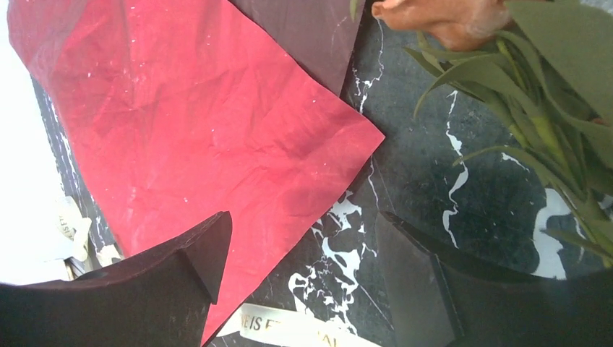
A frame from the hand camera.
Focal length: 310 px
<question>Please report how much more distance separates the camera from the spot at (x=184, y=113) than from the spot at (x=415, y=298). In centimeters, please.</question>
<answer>13.6</answer>
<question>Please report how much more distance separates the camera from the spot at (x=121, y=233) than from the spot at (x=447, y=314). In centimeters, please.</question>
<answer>17.2</answer>
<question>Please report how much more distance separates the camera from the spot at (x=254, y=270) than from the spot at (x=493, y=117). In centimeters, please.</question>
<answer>7.2</answer>
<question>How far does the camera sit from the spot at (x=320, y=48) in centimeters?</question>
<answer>15.4</answer>
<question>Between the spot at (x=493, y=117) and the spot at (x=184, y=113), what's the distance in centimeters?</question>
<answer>19.7</answer>
